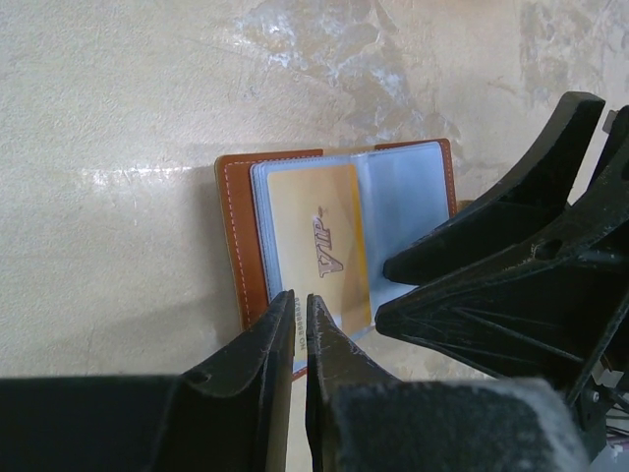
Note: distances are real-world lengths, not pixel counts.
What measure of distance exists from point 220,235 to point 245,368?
0.10m

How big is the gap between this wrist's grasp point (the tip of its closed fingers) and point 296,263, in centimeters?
2.7

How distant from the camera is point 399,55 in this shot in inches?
8.87

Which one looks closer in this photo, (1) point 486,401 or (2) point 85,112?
(1) point 486,401

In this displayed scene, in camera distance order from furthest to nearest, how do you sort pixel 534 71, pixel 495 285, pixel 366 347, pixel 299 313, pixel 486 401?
pixel 534 71 > pixel 366 347 > pixel 495 285 > pixel 299 313 > pixel 486 401

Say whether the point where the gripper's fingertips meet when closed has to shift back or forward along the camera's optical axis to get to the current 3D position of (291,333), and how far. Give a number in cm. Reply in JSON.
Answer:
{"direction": "back", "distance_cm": 4.7}

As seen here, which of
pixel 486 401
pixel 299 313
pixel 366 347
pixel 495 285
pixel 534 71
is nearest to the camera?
pixel 486 401

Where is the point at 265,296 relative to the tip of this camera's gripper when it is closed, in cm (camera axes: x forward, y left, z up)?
(1.4, 1.5, 0.0)

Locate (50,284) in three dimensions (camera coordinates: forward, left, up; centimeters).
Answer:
(14.0, 10.0, -1.7)

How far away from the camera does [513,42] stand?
285 millimetres

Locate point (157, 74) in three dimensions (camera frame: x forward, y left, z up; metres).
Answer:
(0.156, 0.067, 0.068)

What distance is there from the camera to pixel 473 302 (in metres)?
0.15

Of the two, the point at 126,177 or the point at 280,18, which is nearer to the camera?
the point at 126,177

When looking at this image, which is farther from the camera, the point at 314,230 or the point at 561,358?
the point at 314,230

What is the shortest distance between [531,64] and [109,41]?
29.6cm

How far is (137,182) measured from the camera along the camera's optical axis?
0.15m

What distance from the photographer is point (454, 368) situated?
0.872 feet

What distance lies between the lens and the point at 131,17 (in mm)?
151

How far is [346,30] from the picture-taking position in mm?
205

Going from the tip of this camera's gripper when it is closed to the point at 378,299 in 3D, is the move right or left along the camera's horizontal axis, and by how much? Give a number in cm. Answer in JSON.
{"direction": "right", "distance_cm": 4.0}

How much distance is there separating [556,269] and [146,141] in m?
0.16

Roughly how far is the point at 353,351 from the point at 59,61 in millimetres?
147

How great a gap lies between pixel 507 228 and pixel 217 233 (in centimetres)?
13.5

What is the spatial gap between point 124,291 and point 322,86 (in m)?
0.14

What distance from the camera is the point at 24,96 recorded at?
0.439 ft

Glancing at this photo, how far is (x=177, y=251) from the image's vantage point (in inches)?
6.44

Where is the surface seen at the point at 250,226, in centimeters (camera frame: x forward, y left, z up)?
(16.0, 2.9, 0.5)
